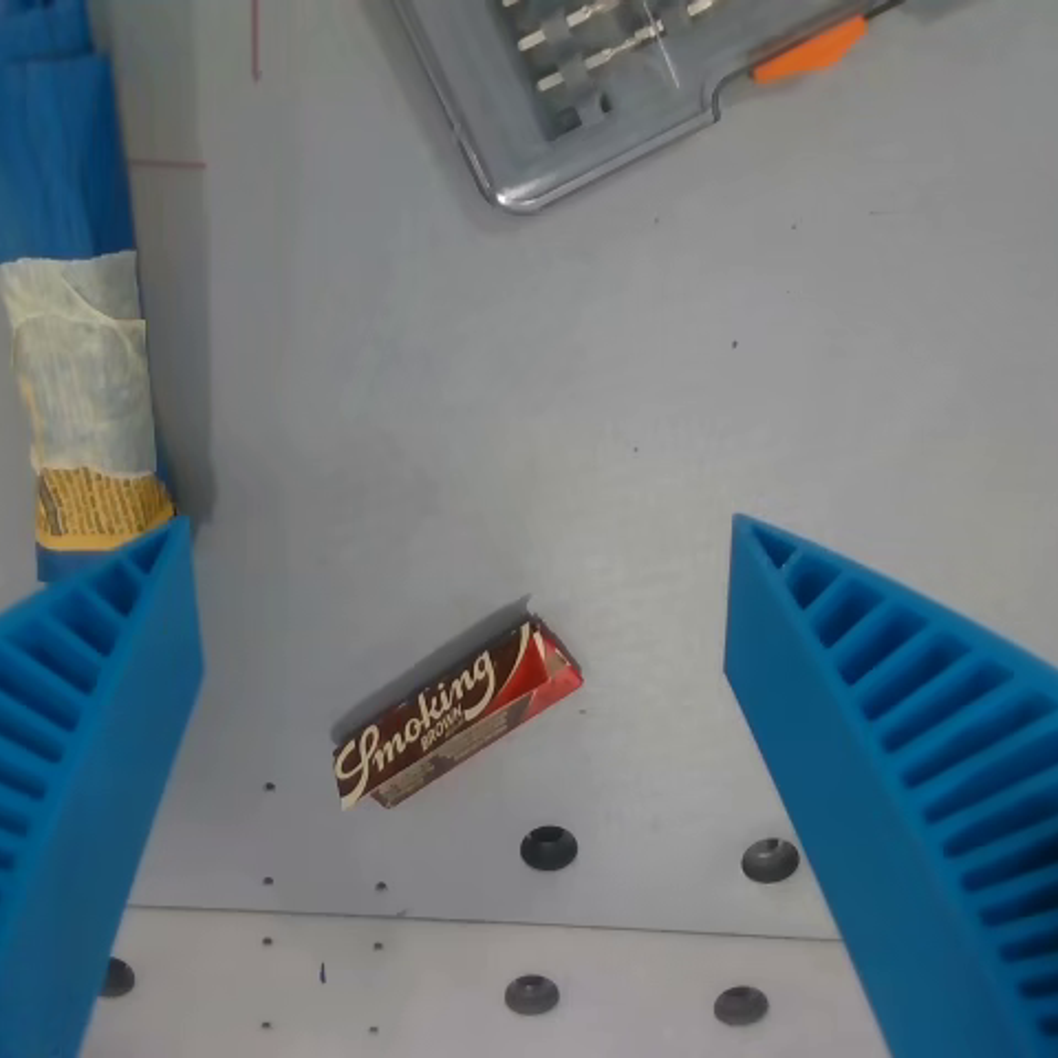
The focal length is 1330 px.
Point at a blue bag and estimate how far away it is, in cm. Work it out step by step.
Location: (36, 155)
Edge pixels: (0, 291), (138, 264)
Apparent size = sqrt((138 - 0)^2 + (291 - 264)^2) = 141 px
Real size ≈ 3.3 cm
Distance from the camera = focal length * real size / apparent size = 1330 * 3.3 / 141 = 31.1 cm
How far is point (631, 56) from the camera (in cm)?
30.5
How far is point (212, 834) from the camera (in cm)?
41.9
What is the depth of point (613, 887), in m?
0.429
